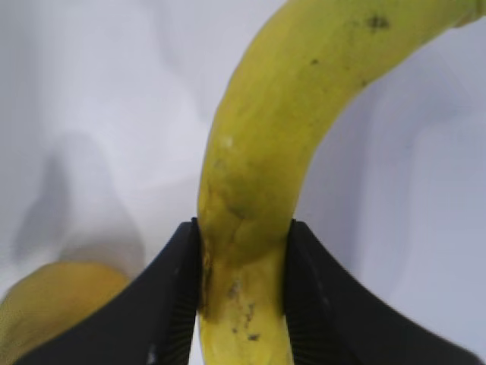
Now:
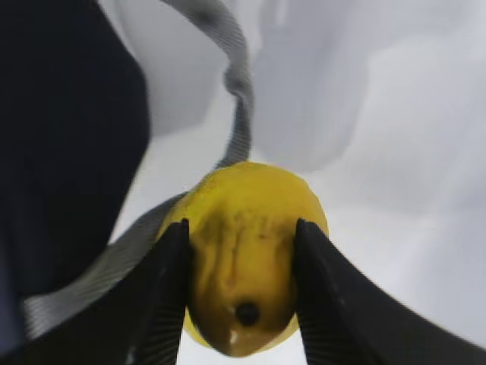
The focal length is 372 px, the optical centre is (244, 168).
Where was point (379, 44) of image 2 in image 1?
[109, 45]
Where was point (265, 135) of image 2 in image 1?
[27, 186]
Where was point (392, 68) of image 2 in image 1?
[134, 70]
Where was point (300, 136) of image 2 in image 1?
[66, 176]
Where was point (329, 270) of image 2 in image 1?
on the gripper
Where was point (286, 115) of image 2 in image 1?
[41, 155]
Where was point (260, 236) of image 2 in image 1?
moved
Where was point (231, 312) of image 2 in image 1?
moved
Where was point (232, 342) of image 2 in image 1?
moved
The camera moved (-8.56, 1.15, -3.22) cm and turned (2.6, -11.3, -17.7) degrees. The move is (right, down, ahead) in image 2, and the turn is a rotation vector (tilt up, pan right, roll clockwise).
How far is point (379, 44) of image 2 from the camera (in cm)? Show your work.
In image 1: (109, 45)
Lens distortion: small
Corrected for the turn = (109, 45) rotated by (-2.6, 11.3, 17.7) degrees = (226, 45)
Disparity in x = 226 - 379 = -153 px
Pixels from centre = 226 - 244 = -18 px
Depth = (focal length · move right - pixels from centre · move ahead) / disparity = (372 · (-8.56) - (-18) · (-3.22)) / (-153) = (-3184.32 - 57.96) / (-153) = -3242.28 / (-153) = 21.2 cm
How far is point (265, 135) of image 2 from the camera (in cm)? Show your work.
In image 1: (27, 186)
Lens distortion: small
Corrected for the turn = (27, 186) rotated by (-2.6, 11.3, 17.7) degrees = (117, 150)
Disparity in x = 117 - 265 = -148 px
Pixels from centre = 117 - 244 = -127 px
Depth = (focal length · move right - pixels from centre · move ahead) / disparity = (372 · (-8.56) - (-127) · (-3.22)) / (-148) = (-3184.32 - 408.94) / (-148) = -3593.26 / (-148) = 24.3 cm
